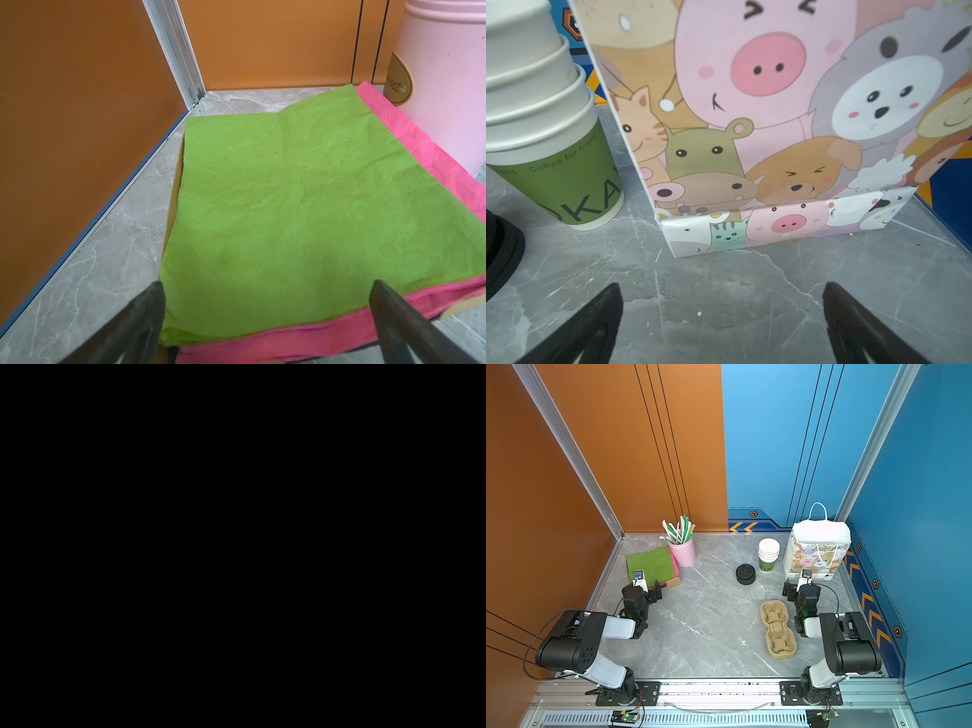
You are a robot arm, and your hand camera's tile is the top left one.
(1) gripper to the pink holder at (479, 70): go left or go right? Tell me briefly.
Solution: Right, judging by the image.
(2) Teleop check — nudging the hand 5 cm forward, would it still be short of the pink holder at (479, 70)?
Solution: Yes.
(3) left shift needed to align gripper with the green napkin at (300, 200)?
Solution: No.
(4) How far in front of the end effector tip, along its axis, is the green napkin at (300, 200)? Tell me briefly.
Solution: It's 7.8 cm.
